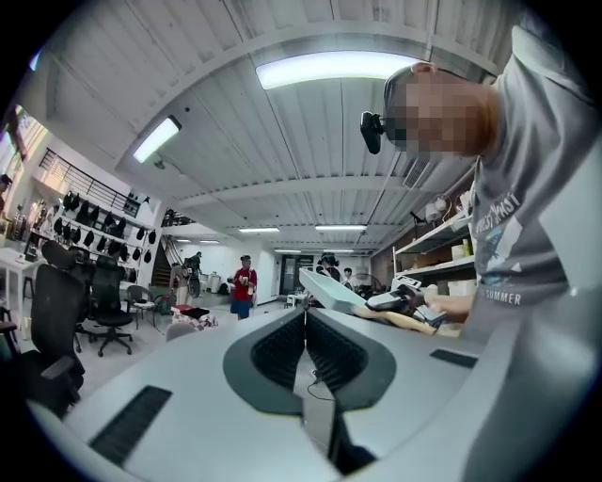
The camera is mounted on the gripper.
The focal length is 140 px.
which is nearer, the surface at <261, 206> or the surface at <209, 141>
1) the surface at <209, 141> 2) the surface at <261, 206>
1)

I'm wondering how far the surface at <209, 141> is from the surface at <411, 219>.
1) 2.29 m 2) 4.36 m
2)

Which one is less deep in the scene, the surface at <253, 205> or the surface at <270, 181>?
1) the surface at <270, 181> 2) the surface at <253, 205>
1)

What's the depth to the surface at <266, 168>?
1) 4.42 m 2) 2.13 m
2)

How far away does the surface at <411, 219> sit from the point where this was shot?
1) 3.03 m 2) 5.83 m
1)

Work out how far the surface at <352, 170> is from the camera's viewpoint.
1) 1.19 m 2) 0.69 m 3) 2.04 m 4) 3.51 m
3)

